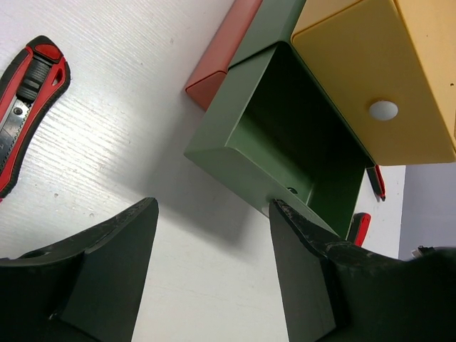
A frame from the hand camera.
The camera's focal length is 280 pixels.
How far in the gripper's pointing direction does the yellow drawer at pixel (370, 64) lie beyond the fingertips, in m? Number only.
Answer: 0.115
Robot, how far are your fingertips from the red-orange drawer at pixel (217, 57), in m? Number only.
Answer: 0.193
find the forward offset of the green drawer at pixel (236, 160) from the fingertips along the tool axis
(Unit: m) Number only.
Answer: 0.052
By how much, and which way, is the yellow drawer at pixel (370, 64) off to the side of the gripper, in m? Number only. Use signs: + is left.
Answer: -0.116
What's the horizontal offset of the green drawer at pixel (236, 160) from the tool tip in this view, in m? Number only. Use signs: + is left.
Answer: -0.015
